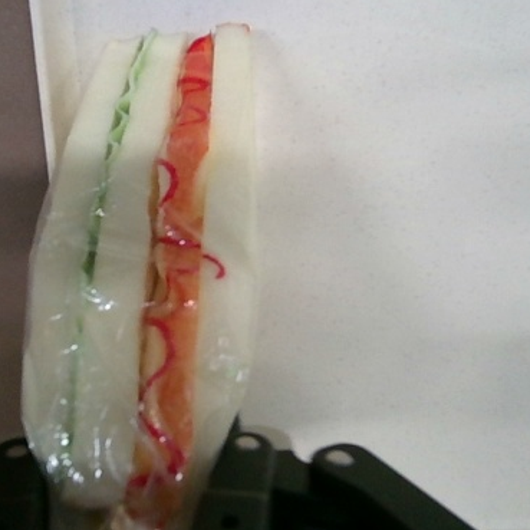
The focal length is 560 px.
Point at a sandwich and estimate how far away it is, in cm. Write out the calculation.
Position in the image: (145, 273)
Endpoints: (28, 286), (255, 296)
Size in pixels = √((255 − 28)² + (296 − 286)²) = 227 px
Physical size ≈ 5.1 cm
Distance = focal length × physical size ÷ size in pixels = 560 × 5.1 ÷ 227 = 12.6 cm
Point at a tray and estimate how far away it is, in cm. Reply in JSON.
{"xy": [451, 157], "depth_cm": 18.9}
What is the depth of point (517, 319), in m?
0.200
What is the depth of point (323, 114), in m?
0.188
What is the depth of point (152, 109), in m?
0.151
